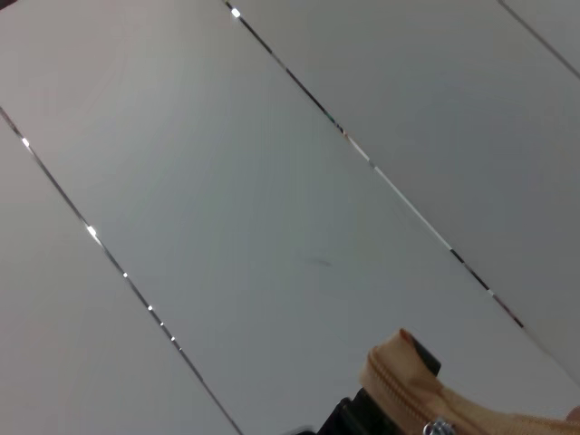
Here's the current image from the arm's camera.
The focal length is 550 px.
| the spot at pixel <284, 417> depth | 30 inches |
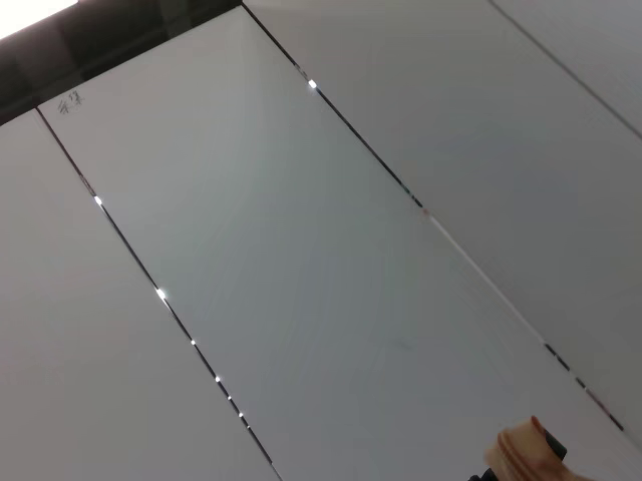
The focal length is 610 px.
| the spot at pixel <220, 403> depth | 33 inches |
